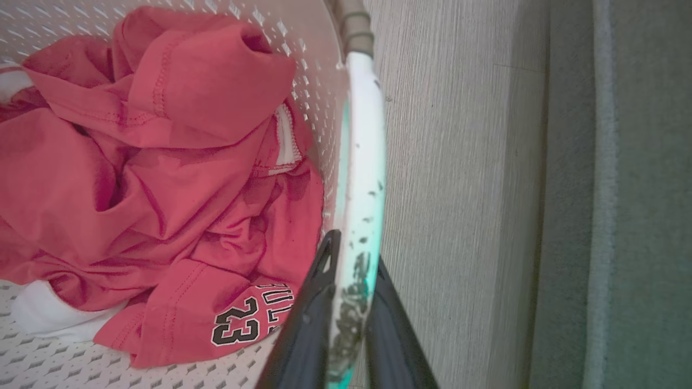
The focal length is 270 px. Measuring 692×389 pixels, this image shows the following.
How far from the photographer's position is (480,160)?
0.24 meters

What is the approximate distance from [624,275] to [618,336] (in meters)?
0.03

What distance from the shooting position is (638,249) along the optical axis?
10.5 centimetres

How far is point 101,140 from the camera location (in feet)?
0.51

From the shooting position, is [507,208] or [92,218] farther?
[507,208]

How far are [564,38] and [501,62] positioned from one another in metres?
0.08

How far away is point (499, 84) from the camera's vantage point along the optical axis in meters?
0.25

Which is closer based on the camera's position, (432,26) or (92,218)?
(92,218)

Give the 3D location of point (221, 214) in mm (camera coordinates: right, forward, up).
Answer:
(-77, 166, -13)

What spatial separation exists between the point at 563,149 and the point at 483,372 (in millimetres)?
187

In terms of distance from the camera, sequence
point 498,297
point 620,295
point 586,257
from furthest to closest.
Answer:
1. point 498,297
2. point 586,257
3. point 620,295

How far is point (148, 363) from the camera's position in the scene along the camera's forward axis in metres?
0.15

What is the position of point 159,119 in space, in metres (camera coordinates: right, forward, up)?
(-0.100, 0.142, 0.040)

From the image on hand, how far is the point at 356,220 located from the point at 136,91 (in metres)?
0.13

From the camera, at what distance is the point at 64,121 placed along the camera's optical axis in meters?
0.15

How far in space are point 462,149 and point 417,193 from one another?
0.06 meters

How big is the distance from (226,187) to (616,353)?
0.21m

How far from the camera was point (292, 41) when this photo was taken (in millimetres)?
127

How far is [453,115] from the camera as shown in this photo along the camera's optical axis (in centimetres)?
24.4

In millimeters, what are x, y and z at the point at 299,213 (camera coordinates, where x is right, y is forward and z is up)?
(-30, 175, -13)

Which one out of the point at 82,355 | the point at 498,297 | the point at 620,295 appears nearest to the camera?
the point at 620,295

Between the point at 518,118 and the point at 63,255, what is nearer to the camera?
the point at 63,255

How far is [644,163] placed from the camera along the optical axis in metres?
0.11
